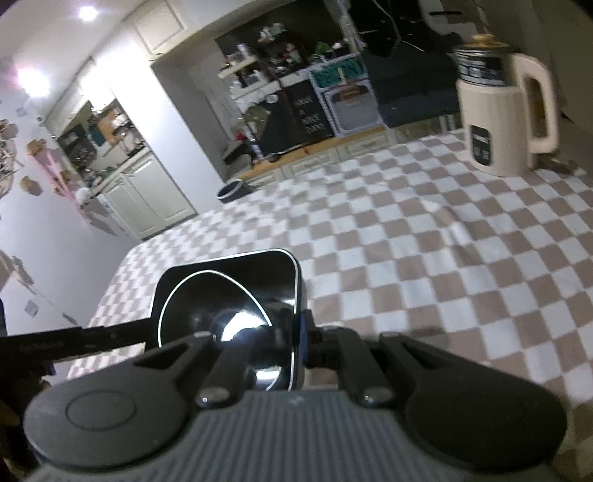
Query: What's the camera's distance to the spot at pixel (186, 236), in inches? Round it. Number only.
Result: 26
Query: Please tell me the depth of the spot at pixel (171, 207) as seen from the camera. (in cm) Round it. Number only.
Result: 251
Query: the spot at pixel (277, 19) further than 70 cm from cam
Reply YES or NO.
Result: YES
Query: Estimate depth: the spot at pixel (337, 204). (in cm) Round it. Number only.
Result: 48
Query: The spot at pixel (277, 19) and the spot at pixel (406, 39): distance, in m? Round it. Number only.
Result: 1.01
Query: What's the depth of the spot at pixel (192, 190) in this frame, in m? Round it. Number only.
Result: 2.33
